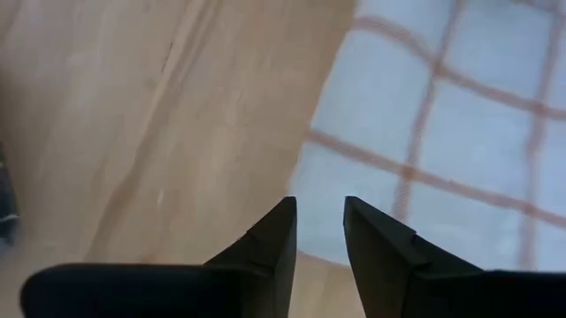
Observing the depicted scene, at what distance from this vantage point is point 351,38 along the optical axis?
189mm

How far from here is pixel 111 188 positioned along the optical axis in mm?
165

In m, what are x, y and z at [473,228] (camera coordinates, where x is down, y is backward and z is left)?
(0.043, -0.185, -0.122)

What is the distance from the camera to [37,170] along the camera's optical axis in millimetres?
162

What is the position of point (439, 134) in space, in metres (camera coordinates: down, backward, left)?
(-0.018, -0.189, -0.102)

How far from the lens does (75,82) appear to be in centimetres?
16.9

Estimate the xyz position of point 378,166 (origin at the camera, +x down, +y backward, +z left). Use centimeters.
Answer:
(0.3, -18.3, -5.9)

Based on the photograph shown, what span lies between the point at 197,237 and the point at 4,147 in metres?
0.12

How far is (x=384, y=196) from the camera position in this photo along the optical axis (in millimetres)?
181

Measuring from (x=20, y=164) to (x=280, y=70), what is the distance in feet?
0.53

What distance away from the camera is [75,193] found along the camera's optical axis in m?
0.16

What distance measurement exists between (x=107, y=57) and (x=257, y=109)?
0.315ft

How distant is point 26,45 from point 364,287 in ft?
0.73

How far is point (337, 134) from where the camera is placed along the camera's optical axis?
0.18m

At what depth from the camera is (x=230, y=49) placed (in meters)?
0.18

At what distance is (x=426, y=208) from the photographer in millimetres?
183

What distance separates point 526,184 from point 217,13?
23.4 centimetres

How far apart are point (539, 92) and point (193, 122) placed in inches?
9.34
